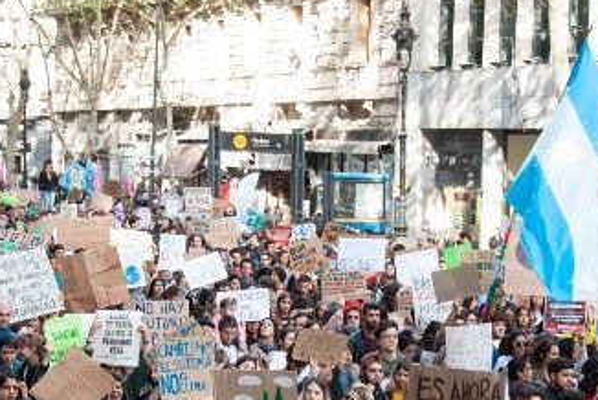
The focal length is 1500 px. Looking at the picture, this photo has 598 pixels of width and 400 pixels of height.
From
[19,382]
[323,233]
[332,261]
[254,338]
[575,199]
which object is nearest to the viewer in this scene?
[19,382]

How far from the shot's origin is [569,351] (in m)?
13.1

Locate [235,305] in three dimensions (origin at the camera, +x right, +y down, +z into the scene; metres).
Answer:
(-0.59, 0.99, 14.04)

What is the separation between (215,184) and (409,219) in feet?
18.7

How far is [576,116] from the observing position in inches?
476

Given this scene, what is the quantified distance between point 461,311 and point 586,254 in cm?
371

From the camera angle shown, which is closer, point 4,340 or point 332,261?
point 4,340

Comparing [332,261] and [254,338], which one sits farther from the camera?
[332,261]

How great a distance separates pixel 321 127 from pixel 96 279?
2788 cm

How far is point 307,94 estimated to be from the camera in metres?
43.3

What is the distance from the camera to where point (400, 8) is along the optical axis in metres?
39.5

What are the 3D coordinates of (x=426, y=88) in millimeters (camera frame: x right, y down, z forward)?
(3271, -2844, 38570)

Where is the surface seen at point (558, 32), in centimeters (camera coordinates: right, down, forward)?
(458, -296, 2653)

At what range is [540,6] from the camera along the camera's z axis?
34.9 metres

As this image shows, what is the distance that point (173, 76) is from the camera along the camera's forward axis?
52788mm

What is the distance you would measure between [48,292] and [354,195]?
24289 mm

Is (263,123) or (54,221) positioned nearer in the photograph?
(54,221)

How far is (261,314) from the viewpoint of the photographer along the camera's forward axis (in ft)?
46.1

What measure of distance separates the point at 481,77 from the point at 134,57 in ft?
70.9

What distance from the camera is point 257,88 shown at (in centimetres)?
4638

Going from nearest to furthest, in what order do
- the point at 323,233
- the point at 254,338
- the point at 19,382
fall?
the point at 19,382 → the point at 254,338 → the point at 323,233

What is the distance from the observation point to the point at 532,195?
12.0 meters

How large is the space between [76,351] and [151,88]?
44641mm
